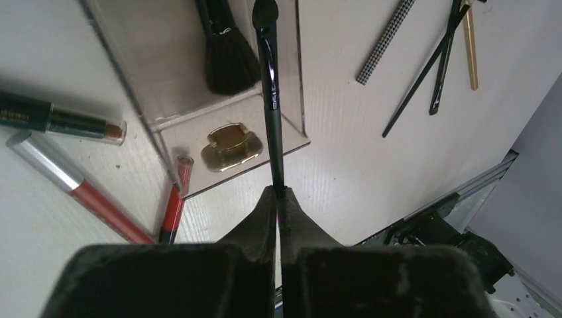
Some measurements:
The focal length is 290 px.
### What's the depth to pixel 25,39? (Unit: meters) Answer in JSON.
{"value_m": 0.132}

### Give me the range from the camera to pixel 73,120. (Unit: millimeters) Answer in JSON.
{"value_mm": 151}

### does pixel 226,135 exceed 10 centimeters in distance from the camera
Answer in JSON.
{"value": true}

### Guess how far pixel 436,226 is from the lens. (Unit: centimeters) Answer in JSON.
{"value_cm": 54.6}

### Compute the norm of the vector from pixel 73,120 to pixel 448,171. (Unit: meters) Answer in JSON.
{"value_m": 0.542}

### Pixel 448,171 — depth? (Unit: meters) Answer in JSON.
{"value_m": 0.506}

